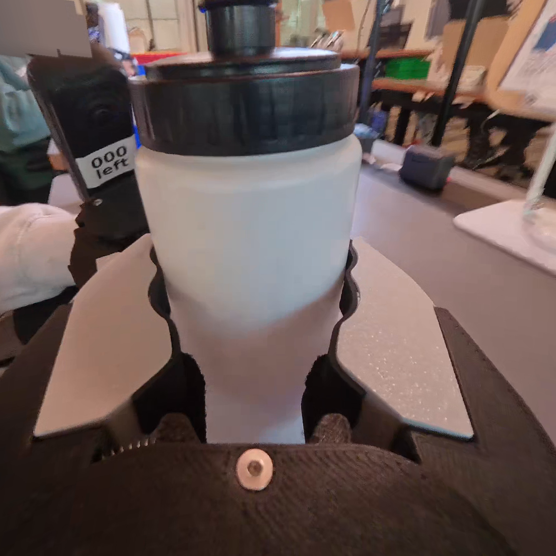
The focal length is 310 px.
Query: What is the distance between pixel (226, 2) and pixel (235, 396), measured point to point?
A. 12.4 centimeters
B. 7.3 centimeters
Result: A.
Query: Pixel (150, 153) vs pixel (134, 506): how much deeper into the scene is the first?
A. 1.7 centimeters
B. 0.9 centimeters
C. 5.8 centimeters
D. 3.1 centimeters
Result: D.
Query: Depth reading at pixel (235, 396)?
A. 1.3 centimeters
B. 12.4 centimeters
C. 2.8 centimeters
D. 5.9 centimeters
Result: B.
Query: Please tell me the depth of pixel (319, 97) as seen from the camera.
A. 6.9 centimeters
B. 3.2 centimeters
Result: A.
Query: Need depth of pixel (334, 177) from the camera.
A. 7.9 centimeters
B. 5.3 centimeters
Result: A.
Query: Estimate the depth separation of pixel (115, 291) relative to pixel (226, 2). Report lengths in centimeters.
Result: 2.2 centimeters.
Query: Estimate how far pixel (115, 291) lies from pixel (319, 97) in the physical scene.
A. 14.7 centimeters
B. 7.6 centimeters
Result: B.
